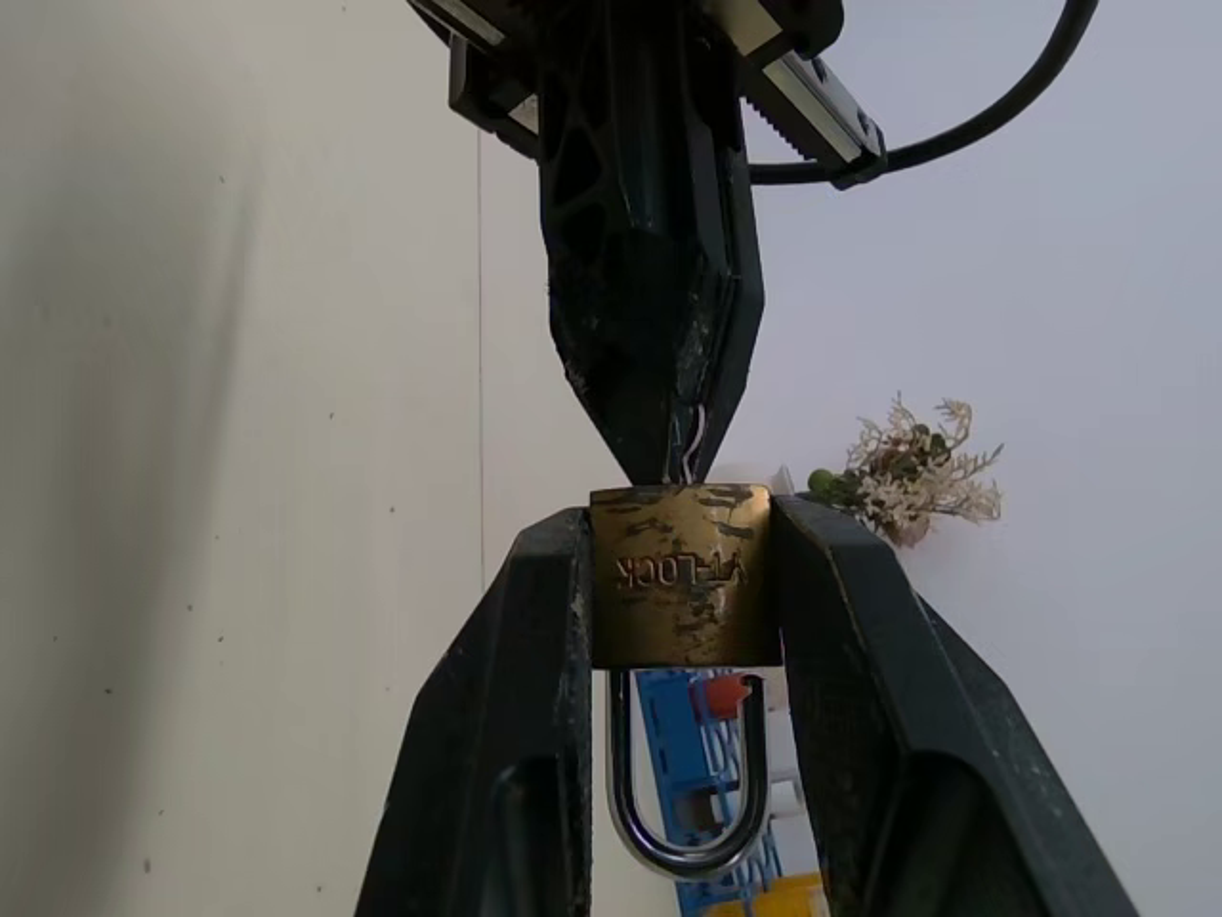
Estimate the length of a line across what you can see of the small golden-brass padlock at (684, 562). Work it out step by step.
Actual span ≈ 2.2 cm
Endpoints: (683, 487), (686, 665)
Span in pixels = √((686 - 683)² + (665 - 487)²) = 178 px
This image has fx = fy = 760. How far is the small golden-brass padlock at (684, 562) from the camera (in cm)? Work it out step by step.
Distance from the camera = focal length × actual span / span in pixels = 760 × 2.2 / 178 = 9.4 cm
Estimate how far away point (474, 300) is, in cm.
46.6
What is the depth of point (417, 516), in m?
0.328
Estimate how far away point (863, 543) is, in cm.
8.0
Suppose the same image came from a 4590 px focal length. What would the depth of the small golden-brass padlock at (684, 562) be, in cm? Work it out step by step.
Distance from the camera = focal length × actual span / span in pixels = 4590 × 2.2 / 178 = 56.7 cm
